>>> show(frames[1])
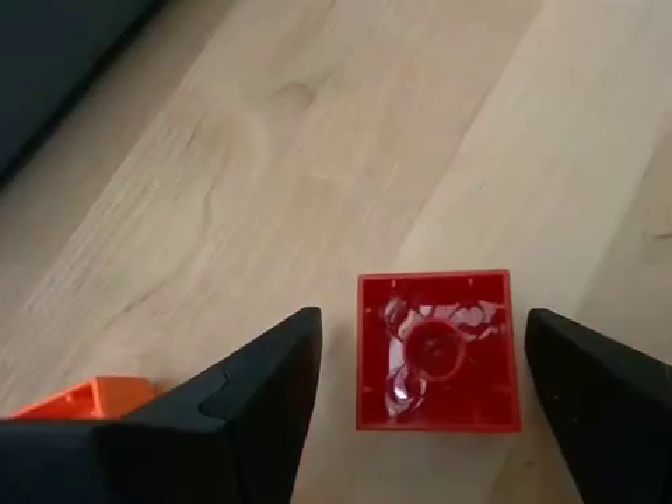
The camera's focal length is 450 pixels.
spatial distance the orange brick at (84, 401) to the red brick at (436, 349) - 7.9 cm.
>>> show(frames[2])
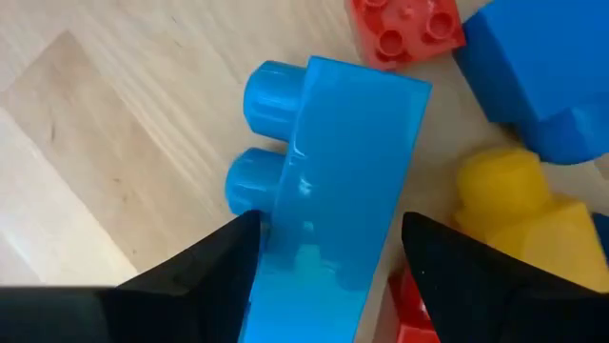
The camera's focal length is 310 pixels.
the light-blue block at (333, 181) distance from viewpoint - 9.8 cm.
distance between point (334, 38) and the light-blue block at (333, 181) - 6.3 cm.
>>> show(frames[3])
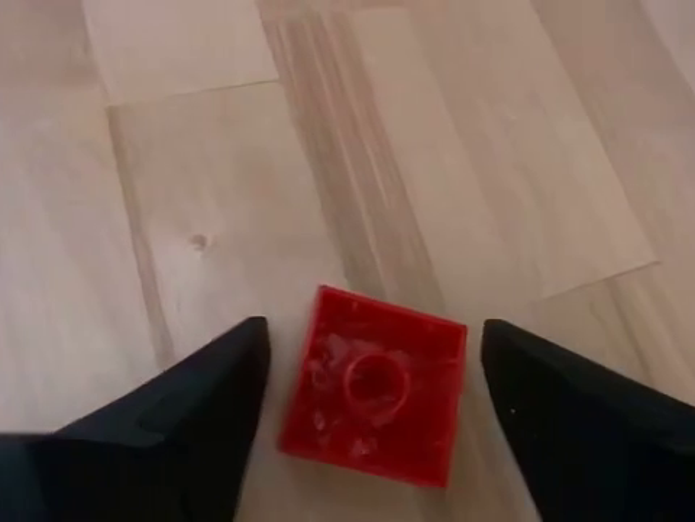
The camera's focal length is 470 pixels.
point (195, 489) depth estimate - 6.6 cm.
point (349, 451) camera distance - 8.4 cm.
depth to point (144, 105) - 11.8 cm.
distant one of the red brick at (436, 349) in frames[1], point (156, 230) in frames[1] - Point (156, 230) in frames[1].
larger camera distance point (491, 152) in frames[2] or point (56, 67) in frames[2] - Point (56, 67) in frames[2].
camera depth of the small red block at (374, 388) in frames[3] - 8.8 cm.
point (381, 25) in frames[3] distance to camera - 14.4 cm.
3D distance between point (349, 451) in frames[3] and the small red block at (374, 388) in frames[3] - 1.2 cm.
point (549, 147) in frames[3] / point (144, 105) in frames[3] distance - 11.7 cm.
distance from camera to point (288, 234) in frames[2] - 10.2 cm.
